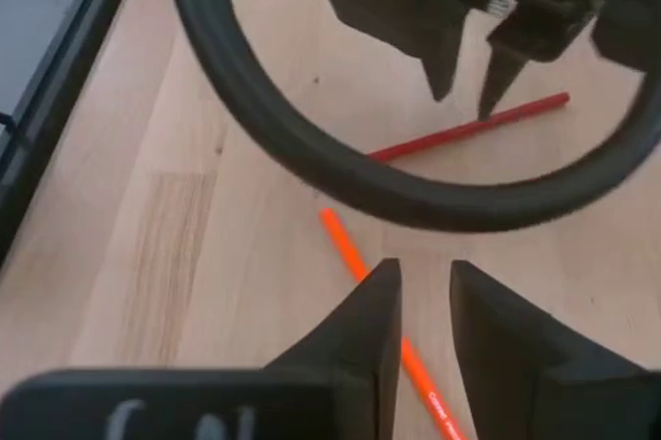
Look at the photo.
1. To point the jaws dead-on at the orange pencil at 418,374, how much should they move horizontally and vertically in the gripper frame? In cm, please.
Go 0.3 centimeters right and 8.4 centimeters down.
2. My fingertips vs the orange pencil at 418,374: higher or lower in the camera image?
The fingertips are higher in the camera image.
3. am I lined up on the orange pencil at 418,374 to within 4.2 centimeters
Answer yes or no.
no
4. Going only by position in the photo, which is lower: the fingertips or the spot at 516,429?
The spot at 516,429 is lower in the photo.
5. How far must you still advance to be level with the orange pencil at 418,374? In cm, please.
The orange pencil at 418,374: 6.3 centimeters.
